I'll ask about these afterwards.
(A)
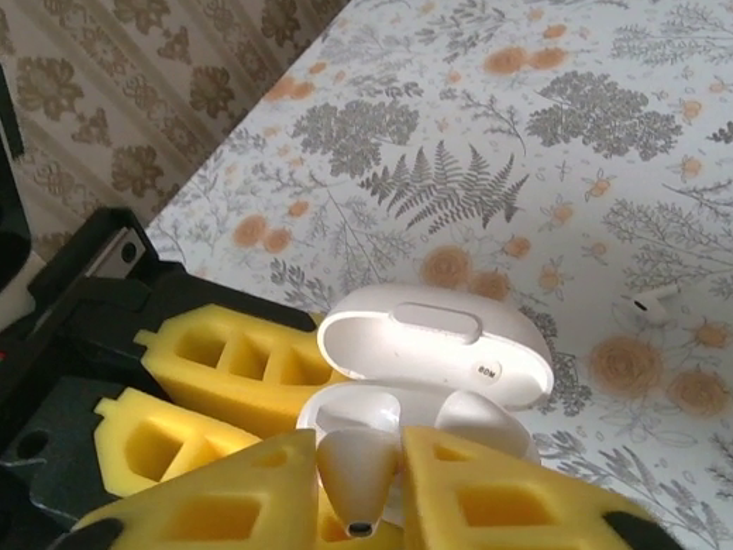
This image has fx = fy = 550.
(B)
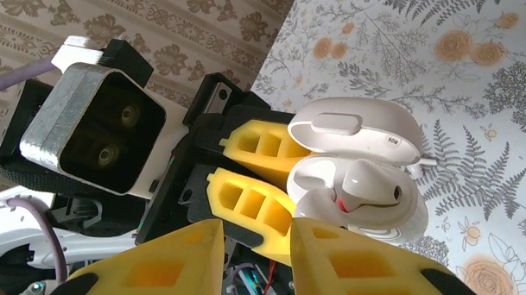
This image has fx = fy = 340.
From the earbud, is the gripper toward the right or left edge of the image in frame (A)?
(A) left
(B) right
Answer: A
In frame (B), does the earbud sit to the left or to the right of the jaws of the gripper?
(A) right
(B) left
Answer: A
